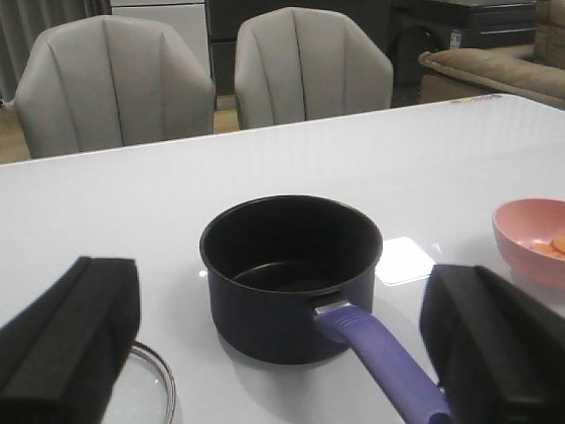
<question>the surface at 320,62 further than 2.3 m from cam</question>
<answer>no</answer>
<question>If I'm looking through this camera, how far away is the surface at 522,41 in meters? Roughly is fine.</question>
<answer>about 1.98 m</answer>
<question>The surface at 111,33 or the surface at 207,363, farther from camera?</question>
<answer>the surface at 111,33</answer>
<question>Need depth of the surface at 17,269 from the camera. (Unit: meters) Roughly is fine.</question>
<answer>about 0.58 m</answer>
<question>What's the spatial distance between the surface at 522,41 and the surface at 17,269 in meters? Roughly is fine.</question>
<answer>about 2.04 m</answer>
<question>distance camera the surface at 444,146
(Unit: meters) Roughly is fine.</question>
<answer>about 0.88 m</answer>
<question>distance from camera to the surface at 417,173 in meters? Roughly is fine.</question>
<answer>about 0.79 m</answer>
